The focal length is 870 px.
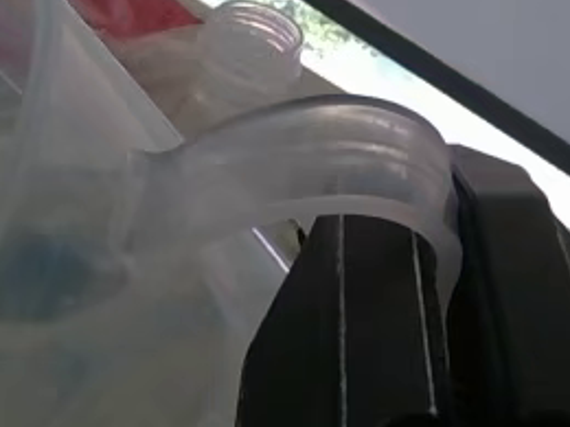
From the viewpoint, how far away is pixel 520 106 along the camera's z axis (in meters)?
0.75

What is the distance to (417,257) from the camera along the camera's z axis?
2.93 inches

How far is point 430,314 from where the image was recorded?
0.07 m

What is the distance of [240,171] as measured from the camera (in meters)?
0.09

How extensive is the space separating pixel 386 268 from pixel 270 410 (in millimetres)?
16

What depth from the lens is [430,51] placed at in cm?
77.6

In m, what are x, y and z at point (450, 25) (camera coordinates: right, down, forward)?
(0.148, -0.168, 0.753)

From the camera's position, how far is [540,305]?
6.8 centimetres

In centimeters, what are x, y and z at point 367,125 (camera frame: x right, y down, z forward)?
(0.8, -0.9, 8.6)

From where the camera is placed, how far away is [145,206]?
0.299 feet

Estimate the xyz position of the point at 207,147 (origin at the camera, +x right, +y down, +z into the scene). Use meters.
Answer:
(-0.008, -0.007, 0.090)

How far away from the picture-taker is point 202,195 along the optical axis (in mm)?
89

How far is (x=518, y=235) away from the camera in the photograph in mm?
76
